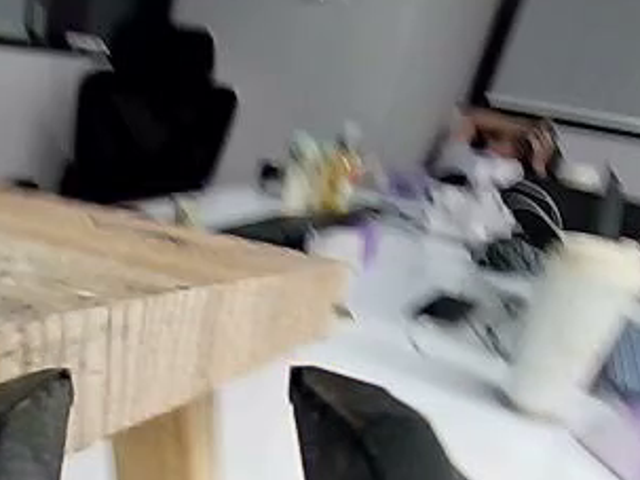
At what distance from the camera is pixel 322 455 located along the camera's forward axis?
0.082 metres

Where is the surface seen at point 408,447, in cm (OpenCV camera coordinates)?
(1.0, 2.3, 7.0)

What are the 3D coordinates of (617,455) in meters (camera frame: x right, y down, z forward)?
(0.248, 0.183, 0.570)

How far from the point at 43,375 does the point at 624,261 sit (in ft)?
1.951

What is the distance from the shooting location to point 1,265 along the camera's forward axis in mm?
142

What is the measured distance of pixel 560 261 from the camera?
2.035 ft

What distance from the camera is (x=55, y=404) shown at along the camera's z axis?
8.5 centimetres

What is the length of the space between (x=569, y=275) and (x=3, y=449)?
0.602m

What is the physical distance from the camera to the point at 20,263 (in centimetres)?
14.7

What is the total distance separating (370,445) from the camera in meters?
0.069

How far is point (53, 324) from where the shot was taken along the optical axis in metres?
0.109

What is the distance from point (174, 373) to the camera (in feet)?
0.470

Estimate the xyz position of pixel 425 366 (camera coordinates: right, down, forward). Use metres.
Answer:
(0.105, 0.128, 0.660)

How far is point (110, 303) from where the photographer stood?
124 mm
